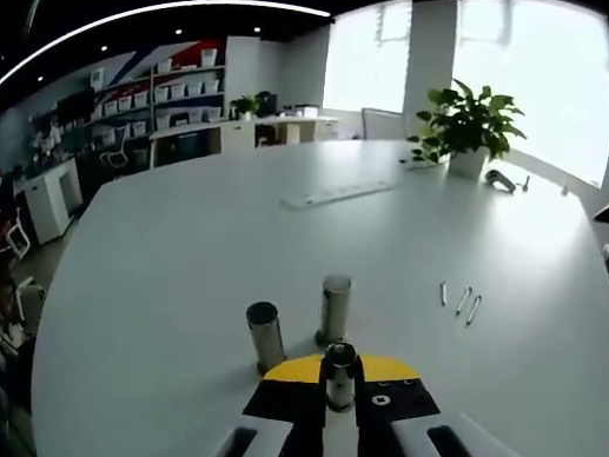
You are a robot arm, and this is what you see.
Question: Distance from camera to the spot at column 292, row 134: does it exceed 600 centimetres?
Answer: No

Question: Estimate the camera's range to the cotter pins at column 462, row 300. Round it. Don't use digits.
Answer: Twenty-three centimetres

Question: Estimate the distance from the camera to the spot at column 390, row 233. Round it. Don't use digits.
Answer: Thirty-six centimetres

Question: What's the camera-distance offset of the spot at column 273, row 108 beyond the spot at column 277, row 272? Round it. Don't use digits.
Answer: Three hundred seventeen centimetres

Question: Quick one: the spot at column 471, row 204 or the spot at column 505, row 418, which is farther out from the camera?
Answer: The spot at column 471, row 204

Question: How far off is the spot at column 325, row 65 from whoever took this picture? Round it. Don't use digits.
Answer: Three hundred seventy-four centimetres

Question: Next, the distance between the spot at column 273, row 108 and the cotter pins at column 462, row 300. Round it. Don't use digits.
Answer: Three hundred seventy-nine centimetres

